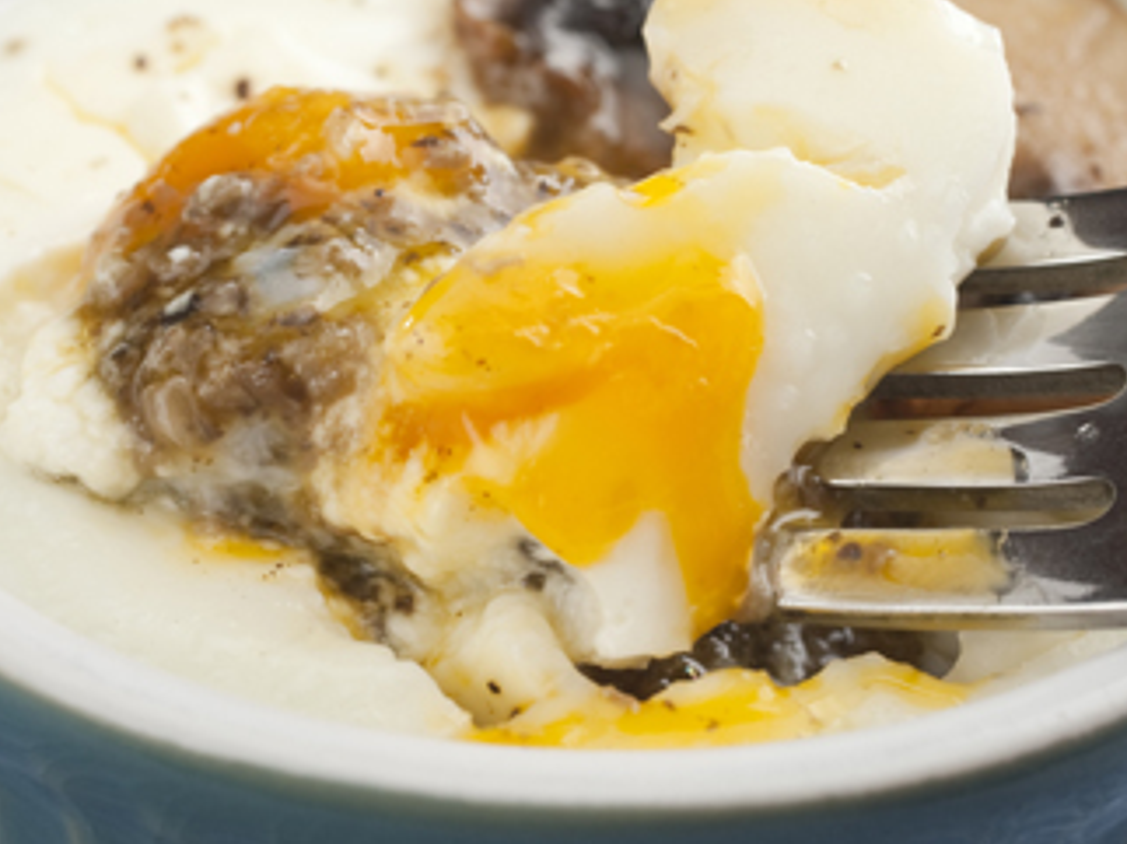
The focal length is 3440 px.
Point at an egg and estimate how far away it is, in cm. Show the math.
Location: (537, 348)
Edge pixels: (19, 460), (1006, 208)
Apparent size = sqrt((1006 - 19)^2 + (460 - 208)^2) = 1019 px
Actual size: about 4.9 cm
Distance = focal length * actual size / apparent size = 3440 * 4.9 / 1019 = 16.5 cm
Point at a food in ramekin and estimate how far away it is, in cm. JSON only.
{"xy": [414, 274], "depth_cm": 17.0}
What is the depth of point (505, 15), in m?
0.20
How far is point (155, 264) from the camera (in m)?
0.17
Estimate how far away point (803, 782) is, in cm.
14.9
